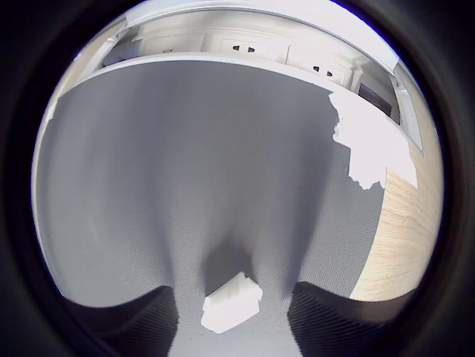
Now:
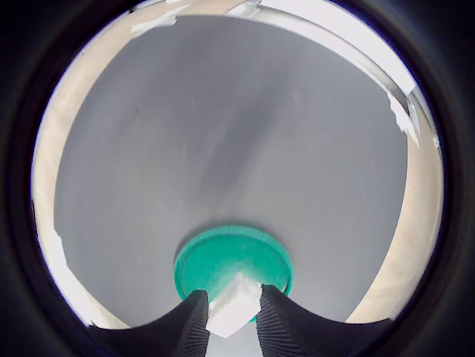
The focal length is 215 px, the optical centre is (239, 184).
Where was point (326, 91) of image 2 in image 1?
[118, 203]
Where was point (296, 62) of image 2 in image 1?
[88, 157]
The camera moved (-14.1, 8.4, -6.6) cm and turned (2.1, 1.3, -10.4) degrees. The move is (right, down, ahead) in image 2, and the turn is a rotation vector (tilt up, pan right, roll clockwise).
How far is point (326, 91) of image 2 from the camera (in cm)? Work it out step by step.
Match in image 1: (118, 203)
Lens distortion: too large to triangulate
Depth: about 15.1 cm
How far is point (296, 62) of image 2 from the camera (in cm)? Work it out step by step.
Match in image 1: (88, 157)
Lens distortion: too large to triangulate
Depth: about 15.3 cm
